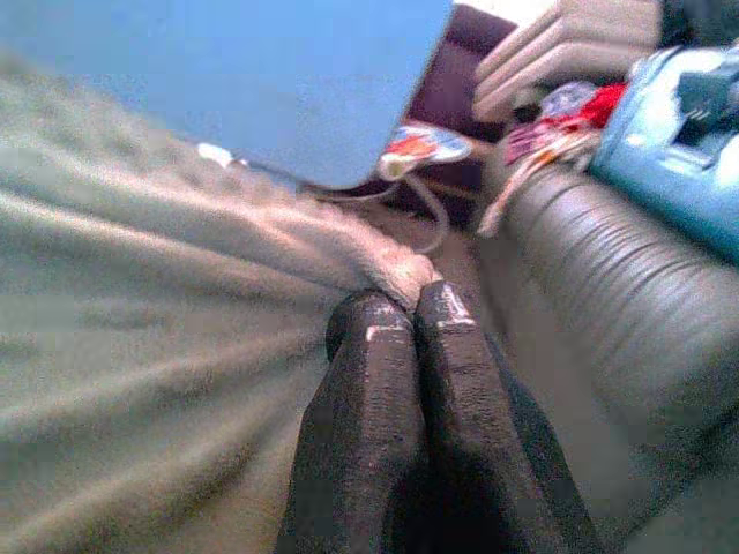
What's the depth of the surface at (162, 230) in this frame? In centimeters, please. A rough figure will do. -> 10 cm
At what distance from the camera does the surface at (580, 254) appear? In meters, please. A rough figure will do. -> 0.77 m
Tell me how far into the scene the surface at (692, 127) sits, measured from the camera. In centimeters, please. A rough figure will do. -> 74 cm
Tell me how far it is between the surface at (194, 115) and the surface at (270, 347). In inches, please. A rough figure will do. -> 12 in
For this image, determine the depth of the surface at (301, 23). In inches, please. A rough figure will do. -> 13 in
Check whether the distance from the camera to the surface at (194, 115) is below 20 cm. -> no
